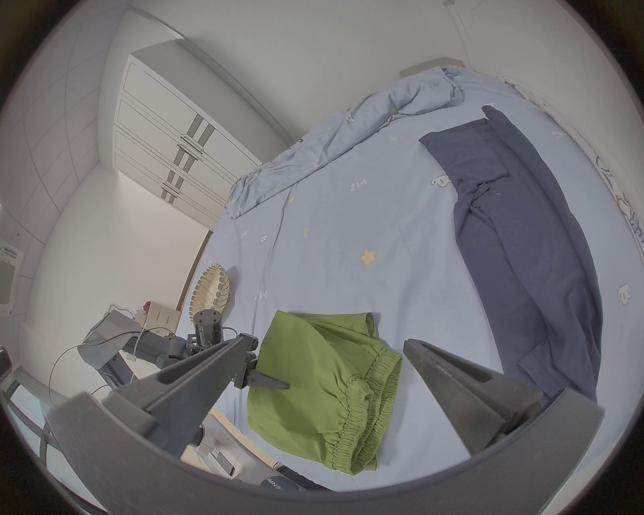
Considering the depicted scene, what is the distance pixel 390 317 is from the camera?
26.7 centimetres

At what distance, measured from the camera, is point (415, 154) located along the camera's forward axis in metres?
0.395

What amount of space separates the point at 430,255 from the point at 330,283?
207 millimetres

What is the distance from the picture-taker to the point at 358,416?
0.191m

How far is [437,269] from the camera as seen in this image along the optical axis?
253mm

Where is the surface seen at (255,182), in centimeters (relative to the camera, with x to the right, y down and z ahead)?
(-40.9, -46.1, 98.7)

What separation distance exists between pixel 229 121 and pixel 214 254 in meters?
1.030

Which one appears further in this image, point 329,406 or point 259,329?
point 259,329

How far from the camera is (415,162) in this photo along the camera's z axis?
38.3cm

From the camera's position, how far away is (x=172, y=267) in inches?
110.81

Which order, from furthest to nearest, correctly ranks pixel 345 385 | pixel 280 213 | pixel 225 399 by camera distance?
pixel 280 213 > pixel 225 399 > pixel 345 385

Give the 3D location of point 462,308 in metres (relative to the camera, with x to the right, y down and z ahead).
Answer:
(0.206, 0.075, 0.204)

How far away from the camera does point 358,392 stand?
184mm

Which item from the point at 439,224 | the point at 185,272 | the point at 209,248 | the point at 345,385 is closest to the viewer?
the point at 345,385

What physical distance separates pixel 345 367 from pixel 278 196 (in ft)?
2.477

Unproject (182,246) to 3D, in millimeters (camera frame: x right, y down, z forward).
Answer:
(-2880, -219, 3032)

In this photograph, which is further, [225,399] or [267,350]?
[225,399]

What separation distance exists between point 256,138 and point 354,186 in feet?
4.198

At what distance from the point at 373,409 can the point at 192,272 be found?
13.316ft

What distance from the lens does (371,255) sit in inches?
13.60

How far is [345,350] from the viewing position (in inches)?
10.20

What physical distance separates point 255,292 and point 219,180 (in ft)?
4.900

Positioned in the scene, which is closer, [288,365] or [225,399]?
[288,365]
